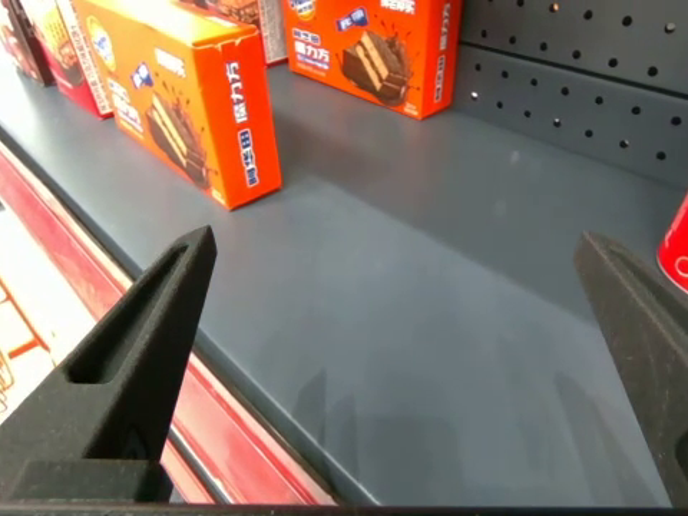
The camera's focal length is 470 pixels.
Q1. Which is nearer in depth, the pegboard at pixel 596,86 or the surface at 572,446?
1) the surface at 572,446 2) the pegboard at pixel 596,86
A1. 1

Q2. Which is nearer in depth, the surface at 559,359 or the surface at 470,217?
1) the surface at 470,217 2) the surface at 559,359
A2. 2

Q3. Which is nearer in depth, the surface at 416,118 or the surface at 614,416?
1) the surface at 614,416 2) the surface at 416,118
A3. 1

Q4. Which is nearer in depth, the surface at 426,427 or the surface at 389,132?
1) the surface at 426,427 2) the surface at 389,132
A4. 1

